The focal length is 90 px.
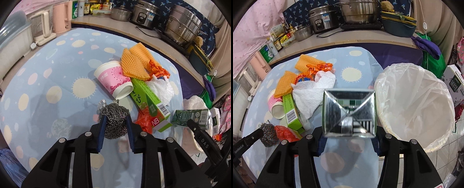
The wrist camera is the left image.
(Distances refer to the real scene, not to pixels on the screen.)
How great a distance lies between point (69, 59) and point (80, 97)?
15.8 cm

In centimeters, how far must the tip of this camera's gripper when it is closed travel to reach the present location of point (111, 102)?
8.6

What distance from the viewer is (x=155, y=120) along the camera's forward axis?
0.554ft

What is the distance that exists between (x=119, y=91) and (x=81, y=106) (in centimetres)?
9.4

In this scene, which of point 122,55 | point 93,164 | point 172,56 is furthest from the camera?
point 172,56

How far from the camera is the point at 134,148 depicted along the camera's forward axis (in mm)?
61

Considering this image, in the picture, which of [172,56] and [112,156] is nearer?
[112,156]

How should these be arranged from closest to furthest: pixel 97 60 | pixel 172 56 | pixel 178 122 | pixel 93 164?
pixel 93 164 < pixel 178 122 < pixel 97 60 < pixel 172 56

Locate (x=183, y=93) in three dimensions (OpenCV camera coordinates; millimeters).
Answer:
(597, -1, 620)

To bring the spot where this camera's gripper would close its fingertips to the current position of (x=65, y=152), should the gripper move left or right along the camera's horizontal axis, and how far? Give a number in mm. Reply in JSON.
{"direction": "left", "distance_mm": 41}

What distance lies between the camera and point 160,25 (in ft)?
2.263

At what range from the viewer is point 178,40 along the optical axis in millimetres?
455

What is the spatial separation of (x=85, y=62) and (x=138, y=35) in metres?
0.390

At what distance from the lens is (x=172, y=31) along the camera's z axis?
0.430 metres

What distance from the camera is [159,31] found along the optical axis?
68.9cm

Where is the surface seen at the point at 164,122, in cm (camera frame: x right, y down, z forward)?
(9.8, 5.8, 15.4)

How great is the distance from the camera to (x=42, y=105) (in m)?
0.167

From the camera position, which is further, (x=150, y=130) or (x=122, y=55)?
(x=122, y=55)

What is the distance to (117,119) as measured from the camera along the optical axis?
0.118m

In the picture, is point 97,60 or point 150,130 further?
point 97,60

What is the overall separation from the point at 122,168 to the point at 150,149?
0.148 metres

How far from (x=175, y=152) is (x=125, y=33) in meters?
0.542

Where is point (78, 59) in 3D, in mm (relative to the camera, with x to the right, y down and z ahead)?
(-127, -114, 266)

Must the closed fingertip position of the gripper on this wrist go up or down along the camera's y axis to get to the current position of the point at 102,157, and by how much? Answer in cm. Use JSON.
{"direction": "down", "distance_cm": 9.7}

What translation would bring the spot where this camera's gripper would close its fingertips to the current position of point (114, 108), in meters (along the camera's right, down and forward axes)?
(-0.002, -0.013, 0.004)

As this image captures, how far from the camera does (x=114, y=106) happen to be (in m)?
0.137

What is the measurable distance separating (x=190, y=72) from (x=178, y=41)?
277 millimetres
